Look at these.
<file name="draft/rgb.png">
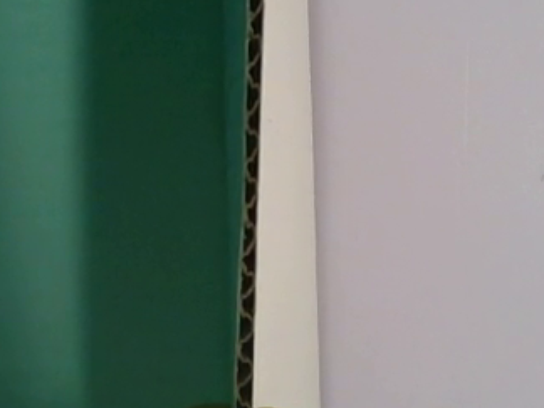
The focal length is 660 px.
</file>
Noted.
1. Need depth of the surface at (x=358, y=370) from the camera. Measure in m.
0.575 meters.
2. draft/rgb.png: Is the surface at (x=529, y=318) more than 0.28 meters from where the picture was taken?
Yes.
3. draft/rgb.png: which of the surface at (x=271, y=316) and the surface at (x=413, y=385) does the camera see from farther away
The surface at (x=413, y=385).
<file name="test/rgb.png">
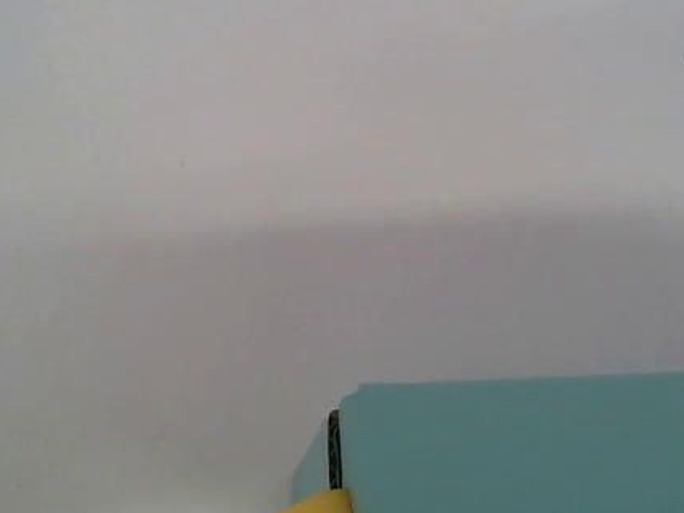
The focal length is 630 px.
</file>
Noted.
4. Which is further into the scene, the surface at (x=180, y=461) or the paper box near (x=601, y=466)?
The surface at (x=180, y=461).
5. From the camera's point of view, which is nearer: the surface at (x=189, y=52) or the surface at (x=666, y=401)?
The surface at (x=666, y=401).
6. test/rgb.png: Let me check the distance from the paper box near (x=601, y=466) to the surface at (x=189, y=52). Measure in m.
0.192 meters.
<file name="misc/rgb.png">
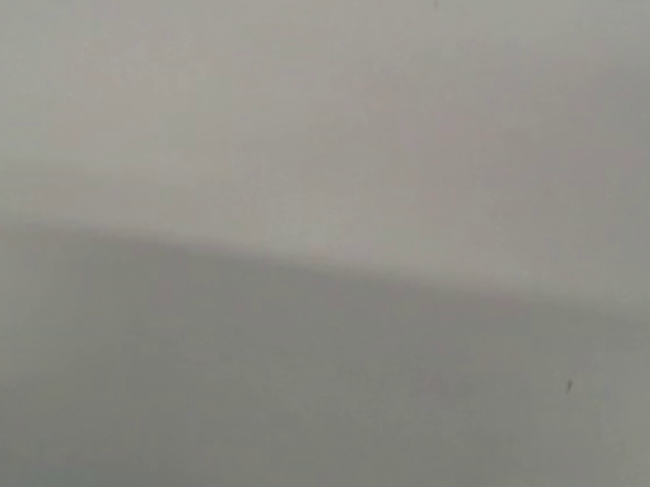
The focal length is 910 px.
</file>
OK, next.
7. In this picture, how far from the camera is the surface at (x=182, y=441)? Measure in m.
0.342 meters.
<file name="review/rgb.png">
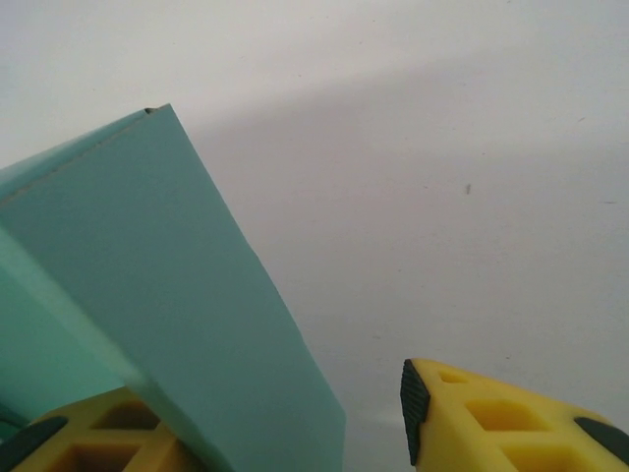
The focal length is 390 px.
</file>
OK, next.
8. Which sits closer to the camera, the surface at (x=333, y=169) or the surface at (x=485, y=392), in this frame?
The surface at (x=485, y=392).
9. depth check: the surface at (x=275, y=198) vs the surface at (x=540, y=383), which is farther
The surface at (x=275, y=198).
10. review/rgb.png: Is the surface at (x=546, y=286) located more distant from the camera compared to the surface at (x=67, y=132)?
No.
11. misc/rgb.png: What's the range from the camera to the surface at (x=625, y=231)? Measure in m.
0.334 meters.
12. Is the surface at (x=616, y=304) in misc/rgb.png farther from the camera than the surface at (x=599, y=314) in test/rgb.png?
Yes.
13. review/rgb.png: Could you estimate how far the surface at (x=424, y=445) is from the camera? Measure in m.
0.077 meters.
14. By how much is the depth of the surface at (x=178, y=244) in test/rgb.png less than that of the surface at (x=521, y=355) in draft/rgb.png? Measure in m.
0.319 meters.
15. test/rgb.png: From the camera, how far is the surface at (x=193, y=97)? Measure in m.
0.216 meters.
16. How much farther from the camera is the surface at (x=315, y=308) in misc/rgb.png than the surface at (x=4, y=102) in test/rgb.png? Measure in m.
0.147 meters.
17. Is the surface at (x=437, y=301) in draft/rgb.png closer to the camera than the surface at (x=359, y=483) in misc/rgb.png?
No.
